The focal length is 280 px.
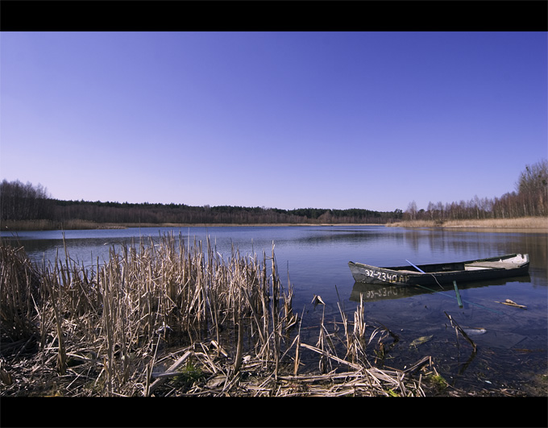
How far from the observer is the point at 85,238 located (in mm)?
36812

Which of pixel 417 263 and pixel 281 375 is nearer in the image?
pixel 281 375

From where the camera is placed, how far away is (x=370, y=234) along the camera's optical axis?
5394cm

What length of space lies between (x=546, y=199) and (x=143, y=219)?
3469 inches

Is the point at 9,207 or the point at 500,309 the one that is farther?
the point at 9,207

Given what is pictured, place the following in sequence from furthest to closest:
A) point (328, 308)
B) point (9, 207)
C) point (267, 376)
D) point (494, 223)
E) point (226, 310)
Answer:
point (494, 223) → point (9, 207) → point (328, 308) → point (226, 310) → point (267, 376)

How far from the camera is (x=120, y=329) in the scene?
3406 mm

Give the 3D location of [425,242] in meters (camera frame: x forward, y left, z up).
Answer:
(33.75, -18.00, -3.36)

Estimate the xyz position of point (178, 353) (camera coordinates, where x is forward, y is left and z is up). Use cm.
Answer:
(476, 160, -234)

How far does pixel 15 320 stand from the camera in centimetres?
468

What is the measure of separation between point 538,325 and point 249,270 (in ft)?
24.6

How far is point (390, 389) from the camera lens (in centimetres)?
339

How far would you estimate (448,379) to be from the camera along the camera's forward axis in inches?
177

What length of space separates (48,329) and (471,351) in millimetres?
7709

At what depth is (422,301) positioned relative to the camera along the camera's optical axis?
9.64m

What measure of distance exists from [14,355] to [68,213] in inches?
2747

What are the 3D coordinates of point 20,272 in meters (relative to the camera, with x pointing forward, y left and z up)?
(6.07, 5.43, -1.24)

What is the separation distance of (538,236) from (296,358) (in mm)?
43326

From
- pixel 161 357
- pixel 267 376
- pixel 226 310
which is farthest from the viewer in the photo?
pixel 226 310

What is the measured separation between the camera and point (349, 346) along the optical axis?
4145mm

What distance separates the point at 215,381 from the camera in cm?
375

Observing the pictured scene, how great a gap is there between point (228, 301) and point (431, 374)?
414 centimetres

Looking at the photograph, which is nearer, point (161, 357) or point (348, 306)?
point (161, 357)
